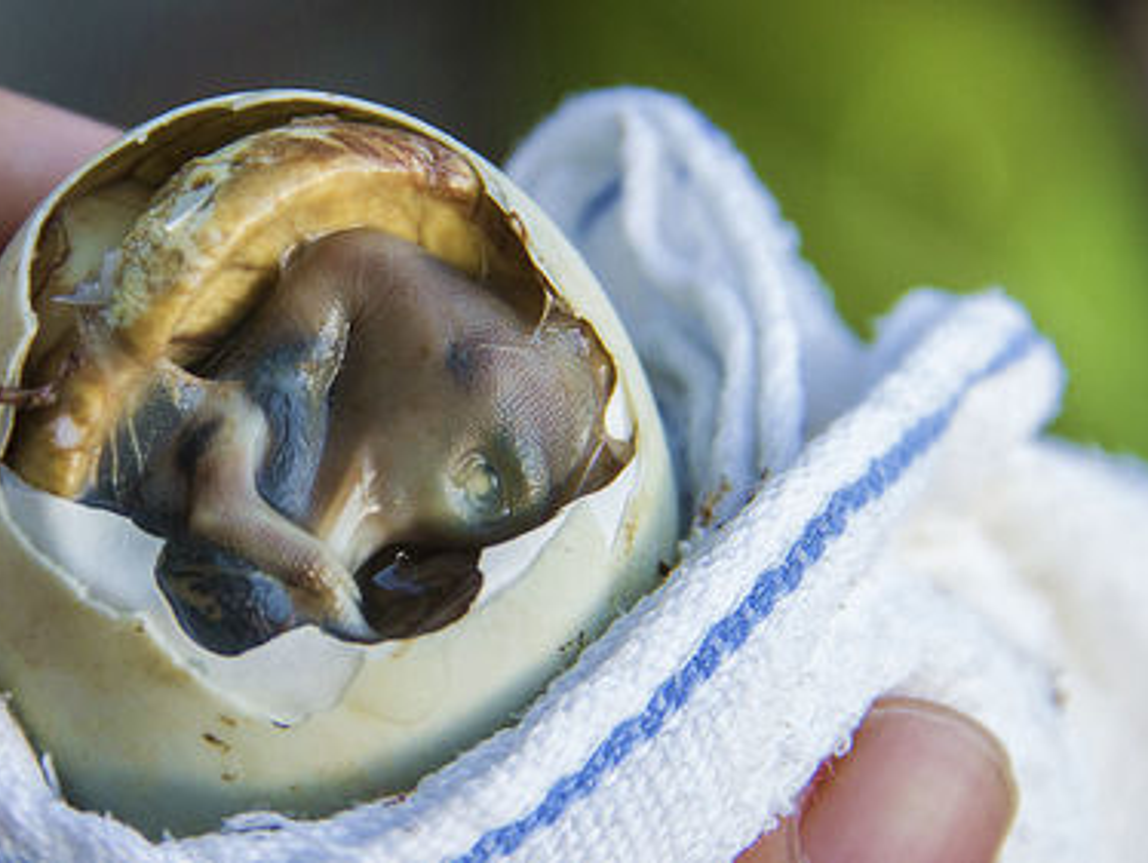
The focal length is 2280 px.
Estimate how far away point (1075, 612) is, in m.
0.231
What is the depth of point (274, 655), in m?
0.150
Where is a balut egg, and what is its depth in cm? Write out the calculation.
Pixel: (293, 462)
Edges: (65, 793), (495, 173)
Apparent size = √((495 - 65)² + (793 - 173)²) = 755 px
Real size ≈ 5.2 cm
Distance from the camera = focal length · real size / apparent size = 2280 · 5.2 / 755 = 15.7 cm
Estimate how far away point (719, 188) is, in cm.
19.9
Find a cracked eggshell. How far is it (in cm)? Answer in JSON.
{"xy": [293, 683], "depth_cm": 15.0}
